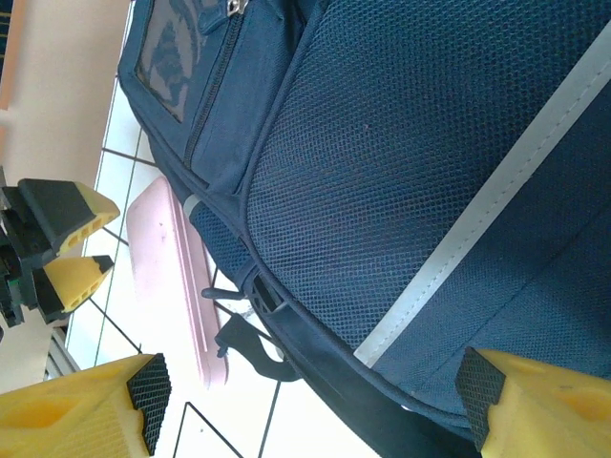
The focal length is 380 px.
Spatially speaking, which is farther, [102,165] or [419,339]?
[102,165]

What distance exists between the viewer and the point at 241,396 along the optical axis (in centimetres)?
29.9

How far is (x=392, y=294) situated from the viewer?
15.0cm

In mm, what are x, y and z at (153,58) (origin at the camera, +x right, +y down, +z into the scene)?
(-107, -122, 263)

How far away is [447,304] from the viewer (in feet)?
0.443

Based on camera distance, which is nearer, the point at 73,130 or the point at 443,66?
the point at 443,66

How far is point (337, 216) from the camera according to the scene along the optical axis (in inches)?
6.29

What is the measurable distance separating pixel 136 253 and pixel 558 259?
0.393 meters

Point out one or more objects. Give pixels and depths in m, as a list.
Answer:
- dark strap [239, 348]: 0.286 m

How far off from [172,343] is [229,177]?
0.209 meters

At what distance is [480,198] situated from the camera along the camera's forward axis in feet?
0.399

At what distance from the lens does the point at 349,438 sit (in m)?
0.232

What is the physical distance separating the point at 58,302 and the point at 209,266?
14.4cm

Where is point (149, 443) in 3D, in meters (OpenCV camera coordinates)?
(-0.035, 0.048, 0.084)

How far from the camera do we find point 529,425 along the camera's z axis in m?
0.065

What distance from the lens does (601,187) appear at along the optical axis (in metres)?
0.104

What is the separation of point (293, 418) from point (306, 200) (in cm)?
17.2

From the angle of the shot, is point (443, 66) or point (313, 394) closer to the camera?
point (443, 66)
